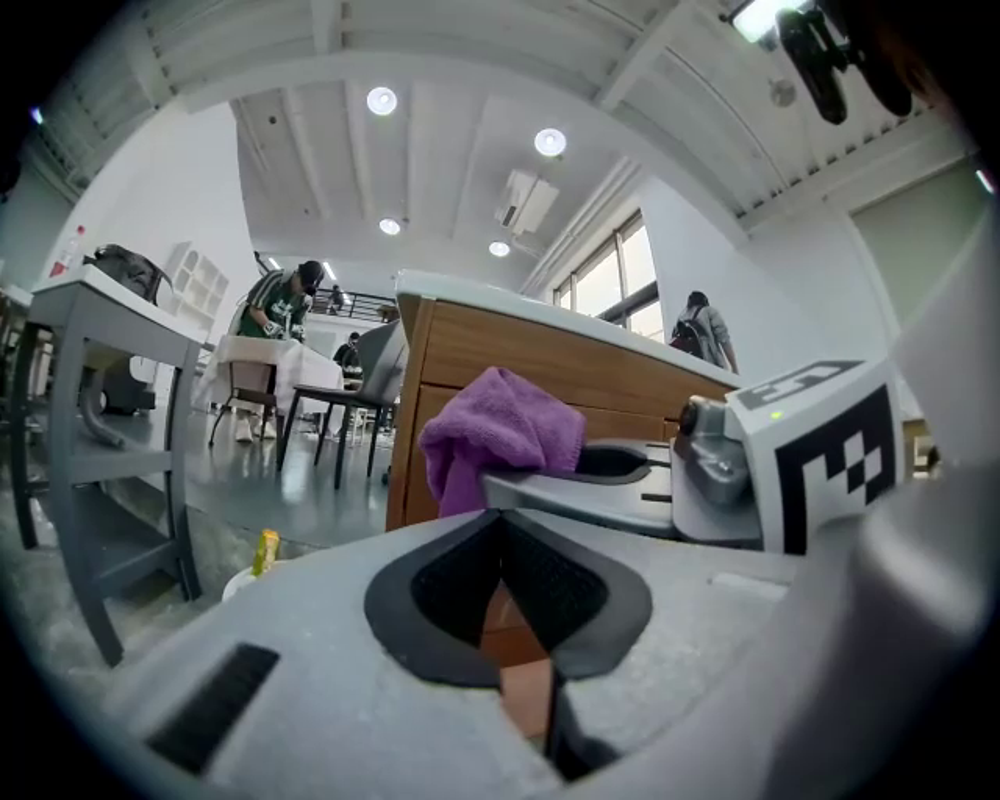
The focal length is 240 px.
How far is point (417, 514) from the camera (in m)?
0.166
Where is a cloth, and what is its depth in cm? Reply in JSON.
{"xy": [492, 430], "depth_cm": 11.9}
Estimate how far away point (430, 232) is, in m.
5.267
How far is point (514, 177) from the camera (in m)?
3.651
